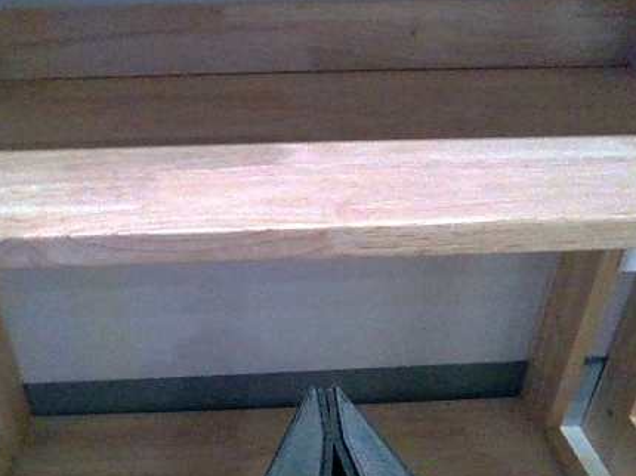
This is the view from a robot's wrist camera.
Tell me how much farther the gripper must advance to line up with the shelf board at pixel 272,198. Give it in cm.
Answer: 20.1
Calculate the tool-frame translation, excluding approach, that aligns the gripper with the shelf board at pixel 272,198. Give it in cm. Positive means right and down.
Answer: (-0.9, 4.5)
